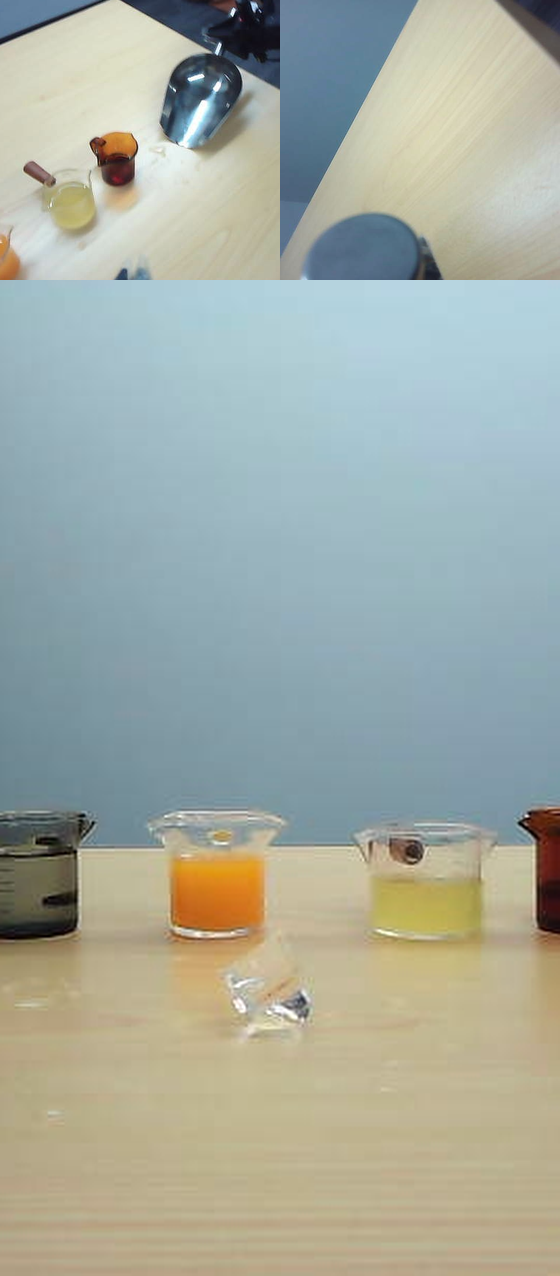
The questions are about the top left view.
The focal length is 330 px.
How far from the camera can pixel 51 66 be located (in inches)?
26.56

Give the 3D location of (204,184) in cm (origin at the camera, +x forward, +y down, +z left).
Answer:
(49.3, 6.6, -9.6)

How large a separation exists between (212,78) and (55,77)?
29.8 centimetres

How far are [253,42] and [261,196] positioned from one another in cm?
26.0

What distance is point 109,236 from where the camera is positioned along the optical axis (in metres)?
0.439

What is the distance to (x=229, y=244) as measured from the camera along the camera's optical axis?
431mm

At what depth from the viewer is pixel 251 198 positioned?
1.565 feet

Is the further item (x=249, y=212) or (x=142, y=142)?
(x=142, y=142)

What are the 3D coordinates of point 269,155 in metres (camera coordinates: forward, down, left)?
(0.531, 0.025, -0.211)

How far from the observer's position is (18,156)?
527mm

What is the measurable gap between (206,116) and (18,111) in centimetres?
31.9

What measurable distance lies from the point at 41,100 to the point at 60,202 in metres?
0.238

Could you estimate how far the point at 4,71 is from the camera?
66.1 centimetres

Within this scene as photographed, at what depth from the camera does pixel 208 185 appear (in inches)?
19.33

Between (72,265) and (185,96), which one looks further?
(185,96)

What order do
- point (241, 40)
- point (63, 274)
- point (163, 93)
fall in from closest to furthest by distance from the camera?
1. point (63, 274)
2. point (241, 40)
3. point (163, 93)

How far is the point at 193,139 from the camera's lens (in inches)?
21.10

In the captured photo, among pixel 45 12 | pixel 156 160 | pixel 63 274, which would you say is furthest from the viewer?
pixel 45 12

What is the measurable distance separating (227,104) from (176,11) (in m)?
1.990

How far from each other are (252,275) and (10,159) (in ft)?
1.248

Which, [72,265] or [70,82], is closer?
[72,265]

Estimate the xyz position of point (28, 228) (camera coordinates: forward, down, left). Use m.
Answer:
(0.448, 0.116, 0.145)

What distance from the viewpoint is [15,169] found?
510 millimetres
